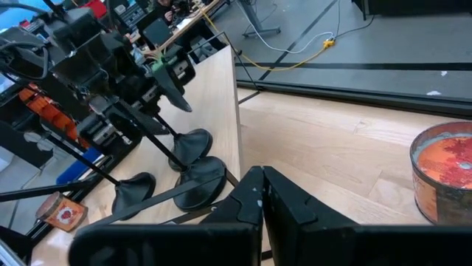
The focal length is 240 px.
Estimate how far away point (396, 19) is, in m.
1.962
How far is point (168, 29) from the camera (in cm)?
233.9
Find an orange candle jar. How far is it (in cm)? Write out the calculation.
Position in the image: (60, 211)
Opposite edges: (44, 203), (80, 222)
Apparent span = √((80 − 44)² + (222 − 203)²) = 41 px
Real span ≈ 10.4 cm
Depth = focal length × real span / apparent span = 240 × 10.4 / 41 = 60.9 cm
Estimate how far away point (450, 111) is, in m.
0.316
